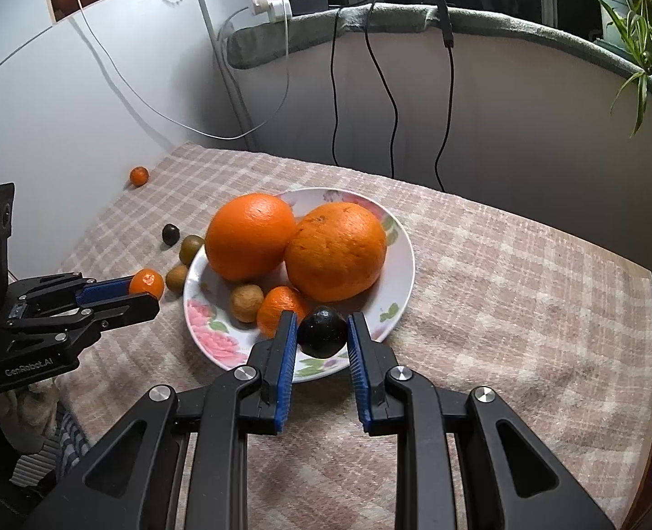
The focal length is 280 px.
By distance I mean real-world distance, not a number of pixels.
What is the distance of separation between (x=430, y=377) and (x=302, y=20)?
49.2 centimetres

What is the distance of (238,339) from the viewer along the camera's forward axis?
188mm

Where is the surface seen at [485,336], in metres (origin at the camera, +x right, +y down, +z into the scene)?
(0.115, 0.053, 0.173)

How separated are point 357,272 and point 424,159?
1.003ft

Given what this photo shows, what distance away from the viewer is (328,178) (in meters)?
0.322

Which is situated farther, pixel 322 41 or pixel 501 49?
pixel 322 41

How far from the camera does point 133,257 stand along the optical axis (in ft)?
0.969

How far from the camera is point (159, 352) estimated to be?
0.205 meters

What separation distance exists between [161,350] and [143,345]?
2.6 cm

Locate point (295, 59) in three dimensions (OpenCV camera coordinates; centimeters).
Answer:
(-4.9, -34.5, 37.7)

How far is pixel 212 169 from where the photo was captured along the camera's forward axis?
0.397 meters

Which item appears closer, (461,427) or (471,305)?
(461,427)

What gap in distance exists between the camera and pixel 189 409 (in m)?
0.067

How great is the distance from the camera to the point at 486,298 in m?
0.192

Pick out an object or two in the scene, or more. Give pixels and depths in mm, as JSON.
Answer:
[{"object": "dark round fruit", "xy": [322, 331], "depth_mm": 119}]

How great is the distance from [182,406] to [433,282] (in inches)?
7.65

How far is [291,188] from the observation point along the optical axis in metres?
0.323

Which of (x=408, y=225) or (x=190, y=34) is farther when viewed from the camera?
(x=190, y=34)
